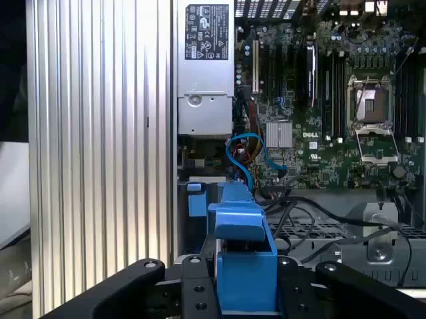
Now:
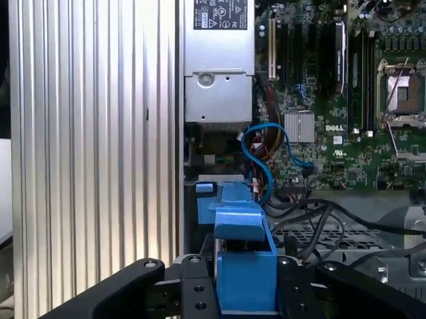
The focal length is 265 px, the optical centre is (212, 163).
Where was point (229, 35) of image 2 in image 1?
[214, 64]
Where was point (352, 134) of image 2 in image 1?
[325, 140]
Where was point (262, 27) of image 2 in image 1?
[247, 47]
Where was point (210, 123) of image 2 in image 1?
[199, 135]
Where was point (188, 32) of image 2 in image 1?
[180, 62]
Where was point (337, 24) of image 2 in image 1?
[308, 48]
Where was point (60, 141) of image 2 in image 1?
[72, 146]
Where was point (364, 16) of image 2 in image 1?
[335, 38]
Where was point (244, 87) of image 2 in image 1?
[226, 106]
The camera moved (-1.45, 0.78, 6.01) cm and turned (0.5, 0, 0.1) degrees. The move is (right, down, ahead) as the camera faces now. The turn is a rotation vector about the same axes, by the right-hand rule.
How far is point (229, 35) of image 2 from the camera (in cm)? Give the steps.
In image 1: (214, 64)
Lens distortion: small
Without the rotation = (214, 64) rotated by (-0.5, 0, -0.1) degrees = (214, 67)
Shift in y = 67 - 35 = 32 px
Pixels from centre = 67 - 163 = -96 px
Depth = (focal length · move down - pixels from centre · move ahead) / shift = (265 · 0.78 - (-96) · 6.01) / 32 = (206.7 - (-576.96)) / 32 = 783.66 / 32 = 24.5 cm
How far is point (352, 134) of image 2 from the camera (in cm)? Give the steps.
In image 1: (325, 140)
Lens distortion: small
Without the rotation = (325, 140) rotated by (-0.5, 0, -0.1) degrees = (325, 142)
Shift in x = 325 - 352 = -27 px
Pixels from centre = 325 - 212 = 113 px
Depth = (focal length · move right - pixels from centre · move ahead) / shift = (265 · (-1.45) - 113 · 6.01) / (-27) = (-384.25 - 679.13) / (-27) = -1063.38 / (-27) = 39.4 cm
